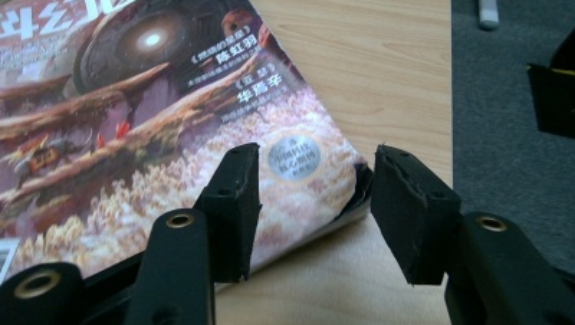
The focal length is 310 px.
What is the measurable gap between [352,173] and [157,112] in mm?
108

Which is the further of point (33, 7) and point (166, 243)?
point (33, 7)

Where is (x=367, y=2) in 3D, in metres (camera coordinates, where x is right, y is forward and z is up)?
(0.062, 0.238, 0.124)

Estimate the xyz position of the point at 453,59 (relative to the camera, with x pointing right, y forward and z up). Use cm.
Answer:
(61.2, 113.4, 37.9)

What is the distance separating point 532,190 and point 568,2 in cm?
106.4

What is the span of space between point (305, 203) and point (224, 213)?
0.195ft

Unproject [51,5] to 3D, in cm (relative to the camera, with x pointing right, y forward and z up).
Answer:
(-17.7, 23.3, 11.8)

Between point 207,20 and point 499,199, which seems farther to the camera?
point 499,199

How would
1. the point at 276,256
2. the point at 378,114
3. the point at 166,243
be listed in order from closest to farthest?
the point at 166,243 → the point at 276,256 → the point at 378,114

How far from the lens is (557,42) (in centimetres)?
118.3

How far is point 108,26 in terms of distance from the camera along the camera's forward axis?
0.700ft

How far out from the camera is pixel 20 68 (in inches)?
7.84

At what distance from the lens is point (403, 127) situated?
173 millimetres

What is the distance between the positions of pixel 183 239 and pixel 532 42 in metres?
1.56

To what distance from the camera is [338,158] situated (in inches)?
5.33

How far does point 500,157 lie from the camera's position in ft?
2.98

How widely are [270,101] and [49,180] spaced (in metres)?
0.11

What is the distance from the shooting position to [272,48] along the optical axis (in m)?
0.18

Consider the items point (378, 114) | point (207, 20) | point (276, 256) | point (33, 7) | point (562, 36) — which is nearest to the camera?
point (276, 256)

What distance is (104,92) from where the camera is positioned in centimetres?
18.0

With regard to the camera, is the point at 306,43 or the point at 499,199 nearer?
the point at 306,43

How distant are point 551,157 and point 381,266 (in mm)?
1070

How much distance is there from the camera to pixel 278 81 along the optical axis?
16.5cm
